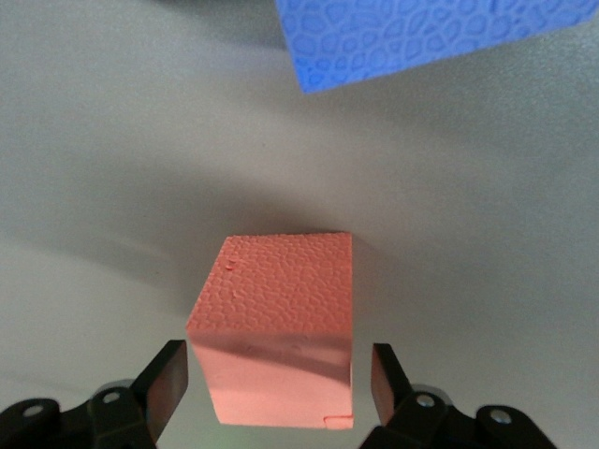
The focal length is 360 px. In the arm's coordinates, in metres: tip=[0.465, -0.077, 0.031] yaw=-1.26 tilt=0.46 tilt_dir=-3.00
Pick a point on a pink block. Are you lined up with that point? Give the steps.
Pink block: at (269, 325)
Spot straight below the gripper: (279, 365)
Gap right in the picture ≈ 0.001 m
Gap up in the picture ≈ 0.044 m
Picture right, in the arm's axes = (cos(yaw), sin(yaw)) = (cos(-1.26), sin(-1.26)) = (0.306, -0.952)
Picture up, in the arm's axes = (-sin(yaw), cos(yaw)) = (0.952, 0.306)
Move = gap right * picture right + gap up * picture up = 0.001 * (0.306, -0.952) + 0.044 * (0.952, 0.306) = (0.042, 0.013) m
Target = tip + move = (0.465, -0.077) + (0.042, 0.013) = (0.507, -0.064) m
Length of the move = sqrt(0.042^2 + 0.013^2) = 0.044 m
Lined up (within 0.02 m)? 0.044 >= 0.02, so no
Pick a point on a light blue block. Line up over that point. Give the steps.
Light blue block: at (342, 41)
Spot straight below the gripper: (279, 365)
Gap right in the picture ≈ 0.024 m
Gap up in the picture ≈ 0.132 m
Picture right, in the arm's axes = (cos(yaw), sin(yaw)) = (cos(-1.26), sin(-1.26)) = (0.306, -0.952)
Picture up, in the arm's axes = (-sin(yaw), cos(yaw)) = (0.952, 0.306)
Move = gap right * picture right + gap up * picture up = 0.024 * (0.306, -0.952) + 0.132 * (0.952, 0.306) = (0.133, 0.018) m
Target = tip + move = (0.465, -0.077) + (0.133, 0.018) = (0.598, -0.059) m
Length of the move = sqrt(0.133^2 + 0.018^2) = 0.134 m
Already lined up (within 0.02 m)? 0.134 >= 0.02, so no
